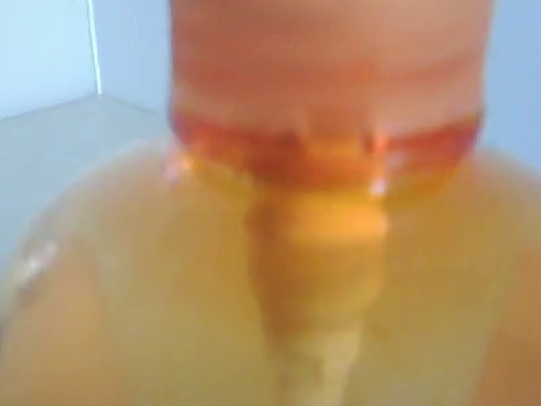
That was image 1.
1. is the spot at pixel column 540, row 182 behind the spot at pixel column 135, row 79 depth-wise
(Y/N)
N
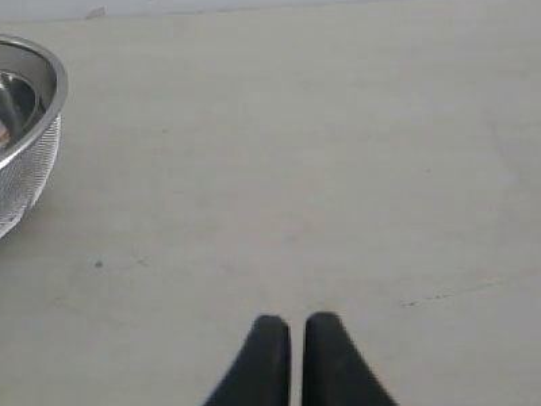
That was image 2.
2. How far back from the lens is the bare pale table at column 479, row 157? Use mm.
443 millimetres
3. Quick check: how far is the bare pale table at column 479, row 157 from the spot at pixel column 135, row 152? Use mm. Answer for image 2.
242 millimetres
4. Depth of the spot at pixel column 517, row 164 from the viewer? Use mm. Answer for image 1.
461 millimetres
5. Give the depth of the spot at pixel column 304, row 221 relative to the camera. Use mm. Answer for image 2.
408 millimetres
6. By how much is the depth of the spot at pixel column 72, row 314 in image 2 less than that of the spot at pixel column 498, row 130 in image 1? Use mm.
91 millimetres
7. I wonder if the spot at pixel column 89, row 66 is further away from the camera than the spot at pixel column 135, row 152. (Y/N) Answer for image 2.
Y
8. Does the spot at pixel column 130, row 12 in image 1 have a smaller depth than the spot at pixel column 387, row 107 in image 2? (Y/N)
N
